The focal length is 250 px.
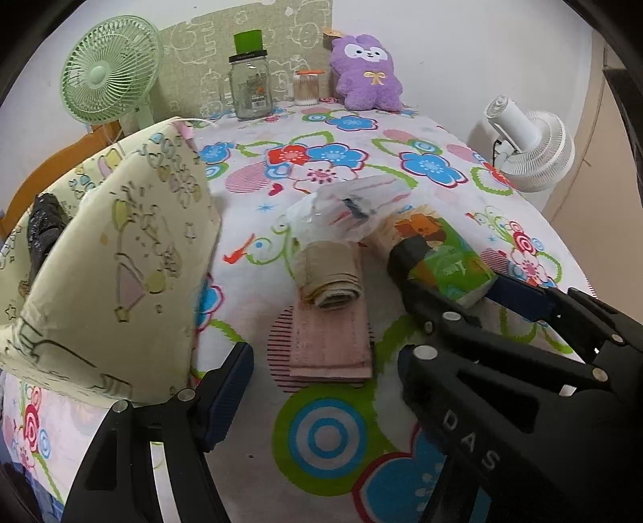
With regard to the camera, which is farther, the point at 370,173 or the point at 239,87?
the point at 239,87

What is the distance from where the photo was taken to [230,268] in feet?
0.529

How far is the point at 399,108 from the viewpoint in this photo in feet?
1.295

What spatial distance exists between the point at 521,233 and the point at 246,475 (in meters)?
0.283

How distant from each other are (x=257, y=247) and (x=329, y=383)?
4.21 inches

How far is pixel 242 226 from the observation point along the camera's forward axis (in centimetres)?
18.7

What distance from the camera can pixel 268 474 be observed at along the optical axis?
0.287 ft

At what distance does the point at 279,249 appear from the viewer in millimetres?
170

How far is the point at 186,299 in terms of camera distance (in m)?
0.120

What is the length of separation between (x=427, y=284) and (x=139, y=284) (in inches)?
5.26

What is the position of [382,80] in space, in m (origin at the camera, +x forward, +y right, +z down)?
(0.354, 0.113, -0.389)

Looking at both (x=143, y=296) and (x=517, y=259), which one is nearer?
(x=143, y=296)

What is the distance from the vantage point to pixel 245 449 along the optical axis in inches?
3.71

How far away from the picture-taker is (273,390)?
0.113 meters

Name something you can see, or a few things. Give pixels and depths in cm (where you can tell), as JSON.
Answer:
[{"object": "floral tablecloth", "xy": [334, 439], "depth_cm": 9.8}, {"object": "clear plastic packet", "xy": [346, 209]}, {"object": "cream fabric storage bin", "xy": [121, 258], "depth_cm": 6.8}, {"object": "folded pink cloth", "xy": [330, 342], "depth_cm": 12.0}, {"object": "pack", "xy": [450, 262], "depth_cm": 12.6}, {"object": "rolled beige cloth", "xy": [330, 278], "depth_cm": 12.2}]

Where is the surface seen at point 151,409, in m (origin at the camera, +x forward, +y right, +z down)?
(0.065, -0.064, 0.047)

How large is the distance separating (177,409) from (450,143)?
1.410ft

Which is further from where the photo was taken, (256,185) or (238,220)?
(256,185)
